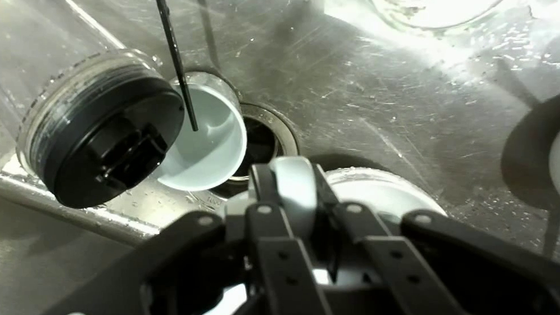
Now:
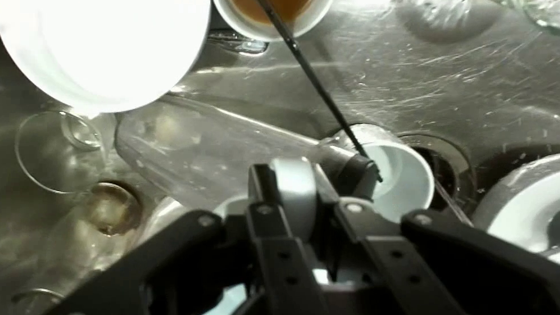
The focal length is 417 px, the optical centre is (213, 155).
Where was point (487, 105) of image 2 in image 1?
[331, 101]
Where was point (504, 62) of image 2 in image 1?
[361, 64]
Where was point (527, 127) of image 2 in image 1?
[358, 138]
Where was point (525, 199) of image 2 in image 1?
hidden
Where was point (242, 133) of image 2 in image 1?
[48, 11]
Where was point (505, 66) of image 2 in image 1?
[360, 69]
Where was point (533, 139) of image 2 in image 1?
[360, 151]
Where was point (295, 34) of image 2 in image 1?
out of view
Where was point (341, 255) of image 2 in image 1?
on the gripper
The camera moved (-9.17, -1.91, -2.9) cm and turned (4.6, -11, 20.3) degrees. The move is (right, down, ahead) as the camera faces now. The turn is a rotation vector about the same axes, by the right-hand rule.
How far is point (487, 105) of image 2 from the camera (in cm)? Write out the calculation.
Match in image 1: (331, 101)
Lens distortion: small
Corrected for the turn = (331, 101) rotated by (-4.6, 11, -20.3) degrees = (397, 77)
Shift in x = 397 - 487 = -90 px
Pixels from centre = 397 - 213 = 184 px
Depth = (focal length * move right - pixels from centre * move ahead) / shift = (417 * (-9.17) - 184 * (-2.9)) / (-90) = (-3823.89 - (-533.6)) / (-90) = -3290.29 / (-90) = 36.6 cm
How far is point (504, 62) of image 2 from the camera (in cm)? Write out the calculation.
Match in image 1: (361, 64)
Lens distortion: small
Corrected for the turn = (361, 64) rotated by (-4.6, 11, -20.3) degrees = (414, 29)
Shift in x = 414 - 504 = -90 px
Pixels from centre = 414 - 213 = 201 px
Depth = (focal length * move right - pixels from centre * move ahead) / shift = (417 * (-9.17) - 201 * (-2.9)) / (-90) = (-3823.89 - (-582.9)) / (-90) = -3240.99 / (-90) = 36.0 cm
